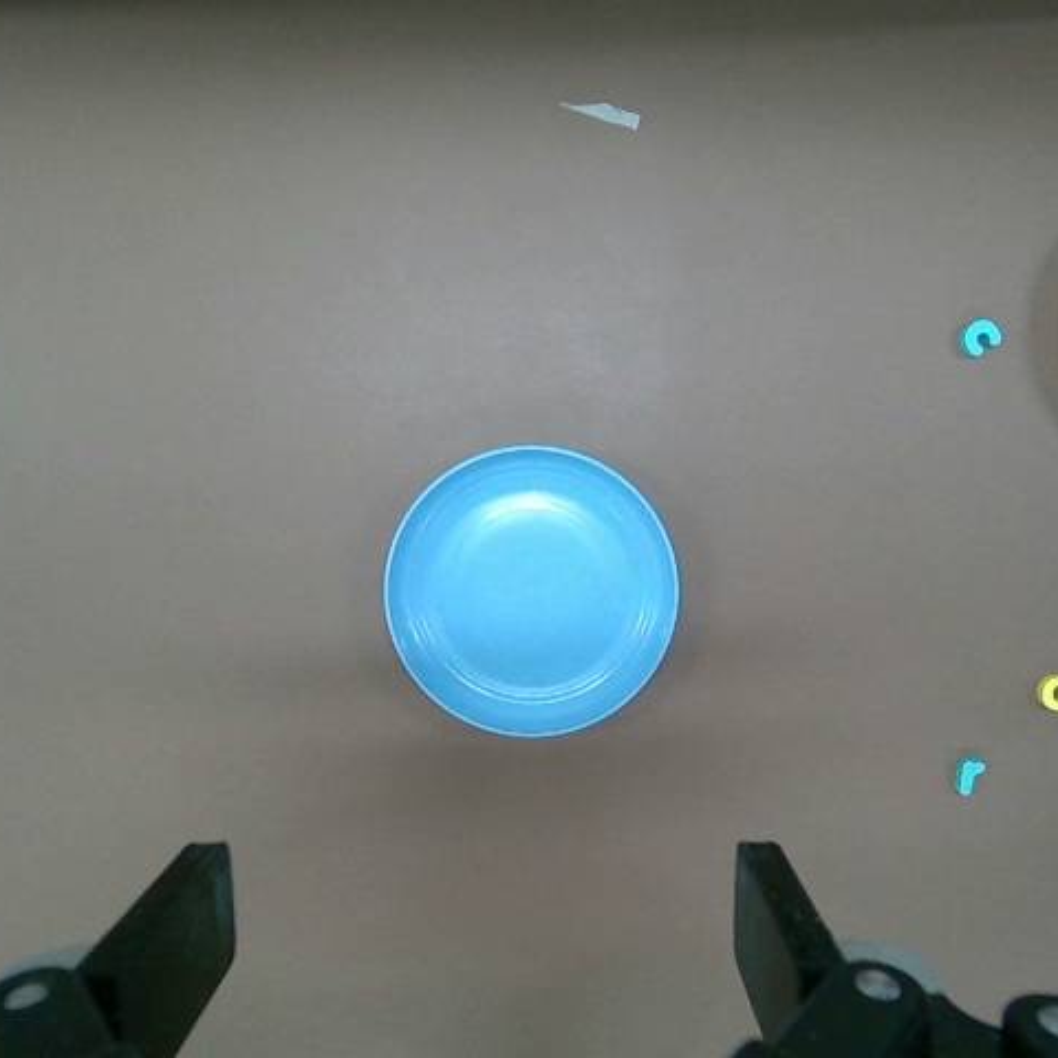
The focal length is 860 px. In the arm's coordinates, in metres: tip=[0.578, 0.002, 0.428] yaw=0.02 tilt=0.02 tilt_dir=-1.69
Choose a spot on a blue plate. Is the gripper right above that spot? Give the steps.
Blue plate: pixel (530, 563)
Spot straight below the gripper: (528, 562)
Gap right in the picture ≈ 0.002 m
Gap up in the picture ≈ 0.000 m
Picture right, in the arm's axes = (cos(yaw), sin(yaw)) = (cos(0.02), sin(0.02)) = (1.000, 0.020)
Picture up, in the arm's axes = (-sin(yaw), cos(yaw)) = (-0.020, 1.000)
Move = gap right × picture right + gap up × picture up = 0.002 × (1.000, 0.020) + 0.000 × (-0.020, 1.000) = (0.002, 0.000) m
Goal = tip + move = (0.578, 0.002) + (0.002, 0.000) = (0.580, 0.002) m
Distance to move = √(0.002² + 0.000²) = 0.002 m
Lined up (within 0.02 m)? 0.002 < 0.02, so yes
